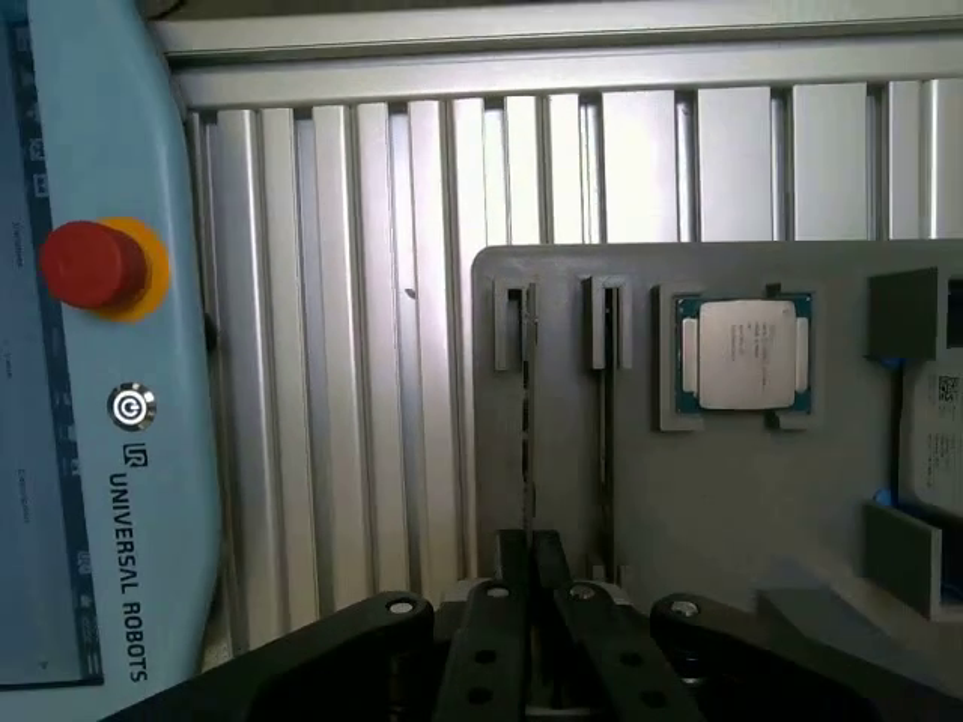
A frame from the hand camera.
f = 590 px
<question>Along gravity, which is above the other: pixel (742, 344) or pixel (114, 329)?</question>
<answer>Pixel (114, 329)</answer>
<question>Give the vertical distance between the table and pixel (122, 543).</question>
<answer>Around 4.0 cm</answer>
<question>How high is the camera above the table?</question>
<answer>Around 25.0 cm</answer>
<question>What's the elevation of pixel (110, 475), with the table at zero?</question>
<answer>Around 4.1 cm</answer>
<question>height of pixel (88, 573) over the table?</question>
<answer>Around 3.5 cm</answer>
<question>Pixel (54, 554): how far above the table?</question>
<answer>Around 3.6 cm</answer>
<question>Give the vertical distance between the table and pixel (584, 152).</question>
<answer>Around 0.0 cm</answer>
